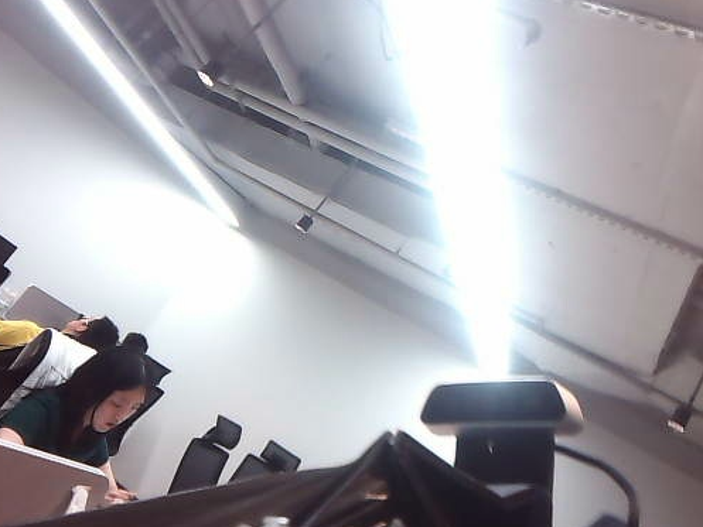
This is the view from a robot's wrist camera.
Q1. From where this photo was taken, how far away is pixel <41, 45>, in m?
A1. Roughly 5.500 m from the viewpoint.

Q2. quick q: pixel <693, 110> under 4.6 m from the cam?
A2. Yes.

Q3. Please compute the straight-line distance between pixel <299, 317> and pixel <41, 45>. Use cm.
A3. It comes to 302.2 cm.

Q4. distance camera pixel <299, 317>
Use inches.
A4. Looks like 219.5 in.

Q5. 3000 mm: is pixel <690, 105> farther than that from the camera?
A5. No.

